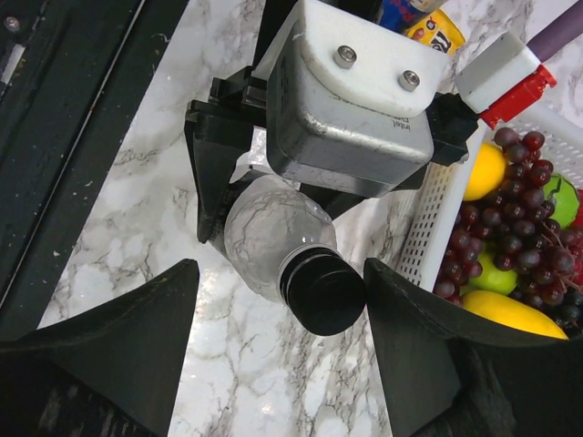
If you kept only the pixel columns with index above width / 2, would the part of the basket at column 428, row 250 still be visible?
yes
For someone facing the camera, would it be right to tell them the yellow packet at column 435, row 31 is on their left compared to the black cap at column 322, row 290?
yes
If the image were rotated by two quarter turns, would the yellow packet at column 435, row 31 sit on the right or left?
left
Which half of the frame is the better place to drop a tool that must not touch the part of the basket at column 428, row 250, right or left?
left
